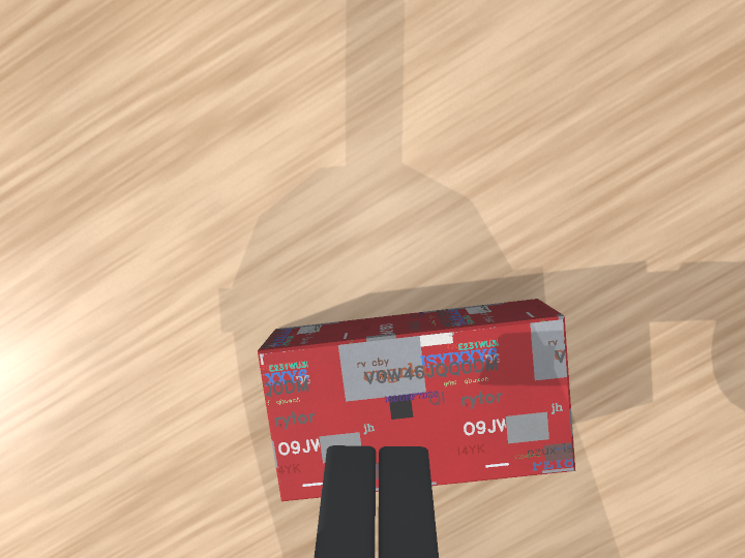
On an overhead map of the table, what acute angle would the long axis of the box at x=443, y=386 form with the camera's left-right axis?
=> approx. 7 deg
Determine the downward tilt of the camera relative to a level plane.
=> approx. 81 deg
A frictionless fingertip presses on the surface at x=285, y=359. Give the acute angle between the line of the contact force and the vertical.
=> approx. 0 deg
